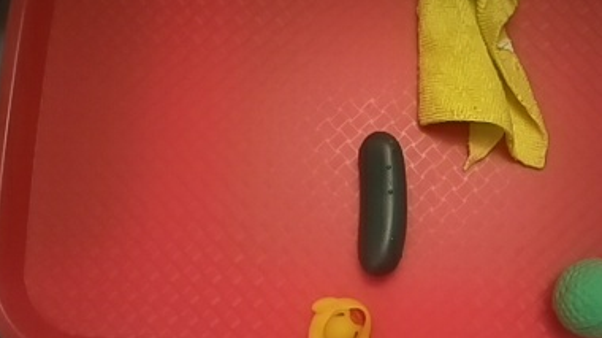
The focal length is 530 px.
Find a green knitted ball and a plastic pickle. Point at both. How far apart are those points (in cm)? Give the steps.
Green knitted ball: at (593, 299), depth ≈ 24.7 cm
Plastic pickle: at (381, 202), depth ≈ 26.6 cm
Gap in the image plane ≈ 11.1 cm
Depth gap = 26.6 - 24.7 = 1.9 cm
Distance = √(gap in the image plane² + depth gap²) = √(11.1² + 1.9²) = 11.3 cm
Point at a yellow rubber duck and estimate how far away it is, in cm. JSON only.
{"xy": [339, 327], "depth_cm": 26.4}
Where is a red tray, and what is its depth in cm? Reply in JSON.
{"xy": [173, 99], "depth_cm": 29.1}
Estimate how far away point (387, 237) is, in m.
0.265
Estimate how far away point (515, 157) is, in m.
0.281
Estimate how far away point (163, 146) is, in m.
0.289
